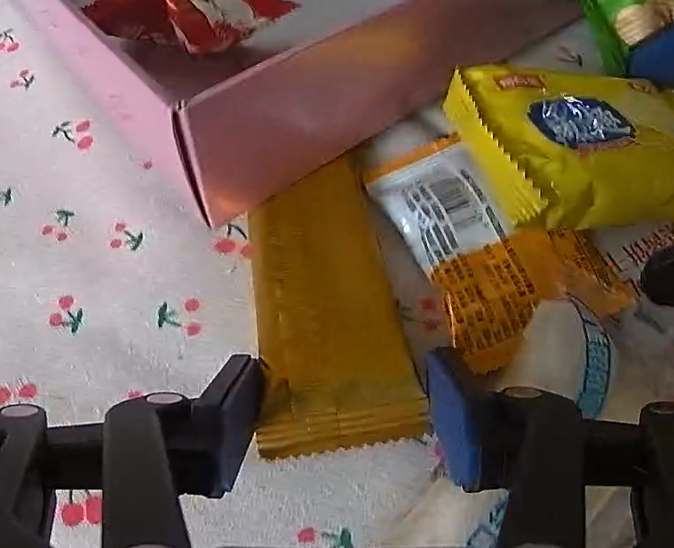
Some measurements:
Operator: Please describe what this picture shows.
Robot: Two dark gripper jaws are positioned on either side of a gold wrapped packet on a patterned cloth, with a pink box behind it and several other colourful packets to the right.
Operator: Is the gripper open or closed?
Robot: The gripper is open.
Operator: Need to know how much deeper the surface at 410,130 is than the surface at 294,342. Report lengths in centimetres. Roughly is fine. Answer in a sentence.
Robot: Compared with the surface at 294,342, the surface at 410,130 is farther from the lens by 5cm.
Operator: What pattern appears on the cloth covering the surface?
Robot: The cloth is printed with small red cherries and green leaves on a pale background.
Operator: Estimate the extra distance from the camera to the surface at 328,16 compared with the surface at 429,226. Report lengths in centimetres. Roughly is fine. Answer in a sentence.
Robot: Seen from the camera, the surface at 328,16 lies further off than the surface at 429,226 by about 7cm.
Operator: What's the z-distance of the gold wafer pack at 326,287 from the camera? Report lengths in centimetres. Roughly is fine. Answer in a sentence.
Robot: The gold wafer pack at 326,287 appears at a camera distance of 17cm.
